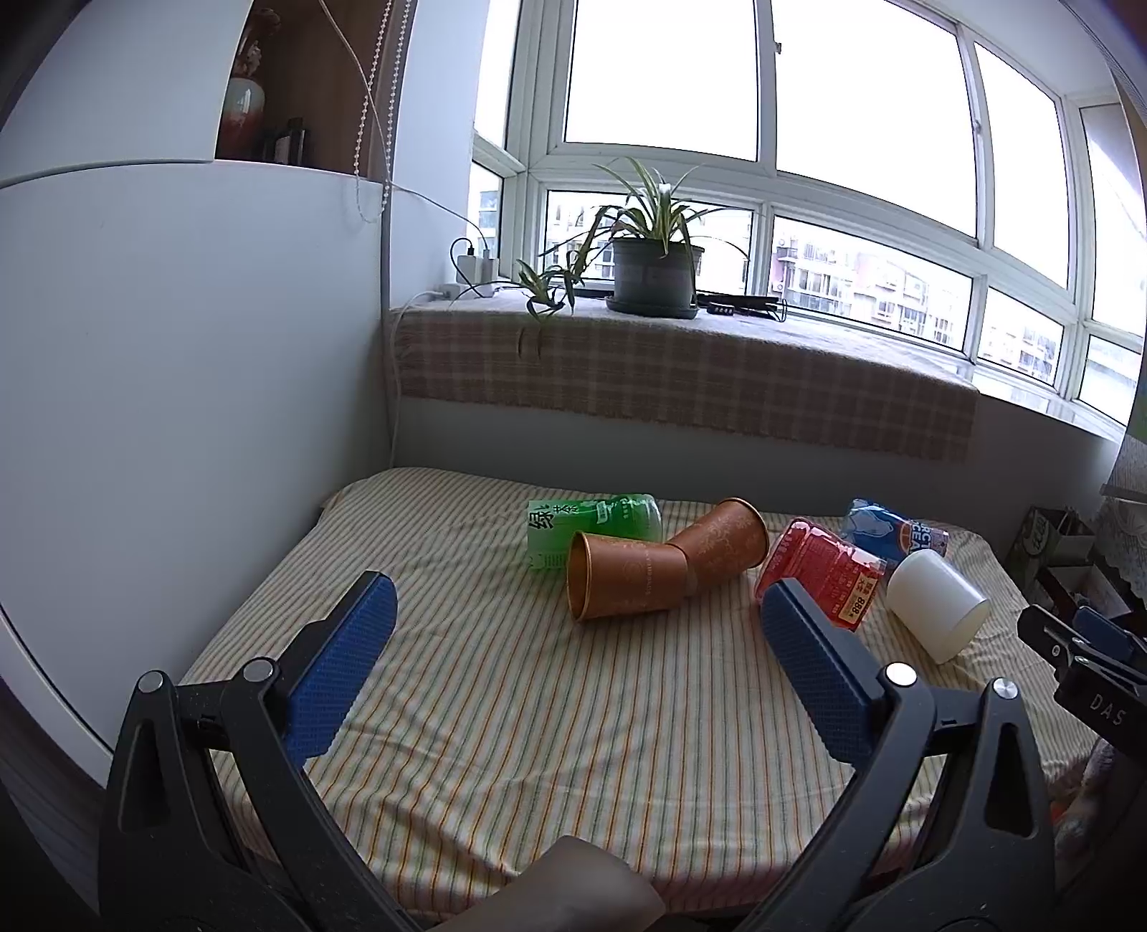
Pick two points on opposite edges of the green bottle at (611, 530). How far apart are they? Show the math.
True span ≈ 11.4 cm
Edges: (527, 535), (661, 528)
Span in pixels = sqrt((661 - 527)^2 + (535 - 528)^2) = 134 px
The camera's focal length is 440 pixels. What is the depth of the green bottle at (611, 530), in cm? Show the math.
Depth = focal length * true span / span in pixels = 440 * 11.4 / 134 = 37.4 cm
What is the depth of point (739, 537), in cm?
35.5
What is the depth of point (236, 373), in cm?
33.9
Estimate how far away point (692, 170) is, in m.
1.044
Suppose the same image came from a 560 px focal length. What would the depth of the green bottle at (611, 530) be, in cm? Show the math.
Depth = focal length * true span / span in pixels = 560 * 11.4 / 134 = 47.6 cm
